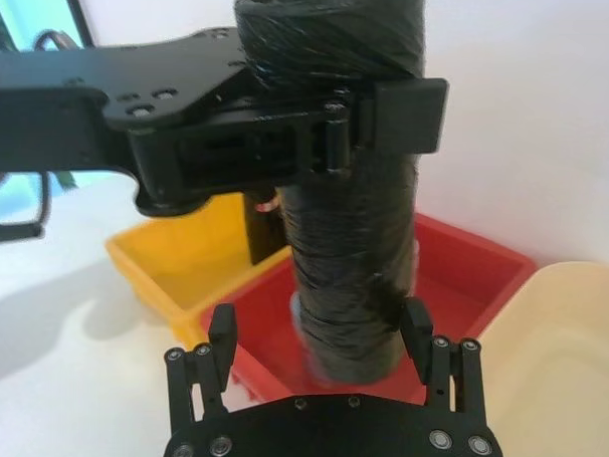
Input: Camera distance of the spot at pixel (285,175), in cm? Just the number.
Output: 11.5
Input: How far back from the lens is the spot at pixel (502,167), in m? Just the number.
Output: 0.349
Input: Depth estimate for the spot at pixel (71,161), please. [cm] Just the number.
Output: 12.9
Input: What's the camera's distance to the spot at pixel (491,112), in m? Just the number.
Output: 0.333
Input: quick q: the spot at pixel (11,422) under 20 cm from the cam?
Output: no
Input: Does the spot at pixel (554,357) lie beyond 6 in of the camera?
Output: yes
